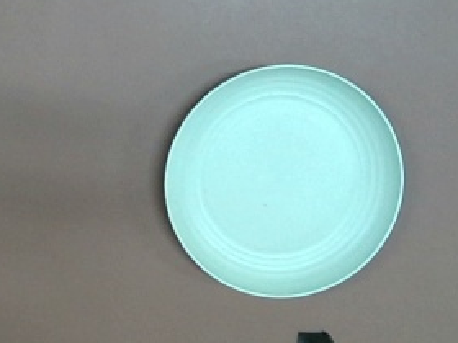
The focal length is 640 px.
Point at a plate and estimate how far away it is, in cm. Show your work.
Position in the image: (285, 162)
Edges: (164, 181), (403, 181)
Size in the image = 403 - 164 = 239 px
True size ≈ 22.6 cm
Distance = focal length · true size / size in the image = 640 · 22.6 / 239 = 60.5 cm
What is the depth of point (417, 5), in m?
0.588
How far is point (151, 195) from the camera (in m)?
0.615
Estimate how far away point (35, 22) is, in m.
0.594
